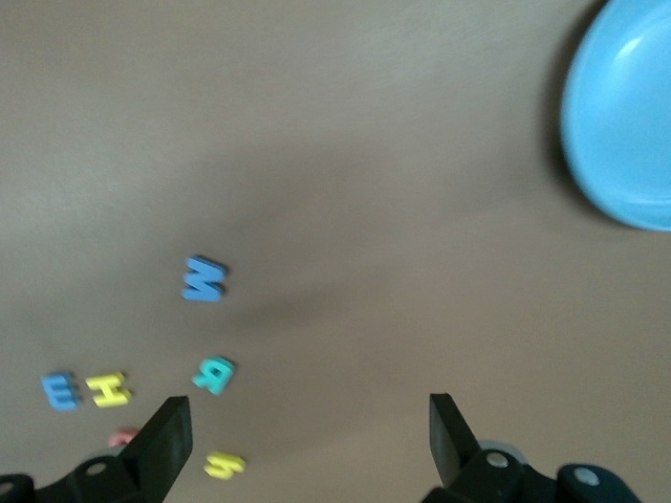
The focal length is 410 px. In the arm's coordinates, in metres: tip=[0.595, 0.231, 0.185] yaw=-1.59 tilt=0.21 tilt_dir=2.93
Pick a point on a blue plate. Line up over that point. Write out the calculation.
Blue plate: at (615, 107)
Going straight down, the gripper lands at: (331, 252)
Offset right in the picture ~ 0.215 m
Offset up in the picture ~ 0.115 m
Picture right, in the arm's axes = (cos(yaw), sin(yaw)) = (cos(-1.59), sin(-1.59)) = (-0.019, -1.000)
Picture up, in the arm's axes = (-sin(yaw), cos(yaw)) = (1.000, -0.019)
Move = offset right * picture right + offset up * picture up = 0.215 * (-0.019, -1.000) + 0.115 * (1.000, -0.019) = (0.111, -0.217) m
Goal = tip + move = (0.595, 0.231) + (0.111, -0.217) = (0.706, 0.014) m
Distance to move = sqrt(0.111**2 + (-0.217)**2) = 0.244 m
Lined up to begin with (within 0.02 m)? 0.244 >= 0.02, so no
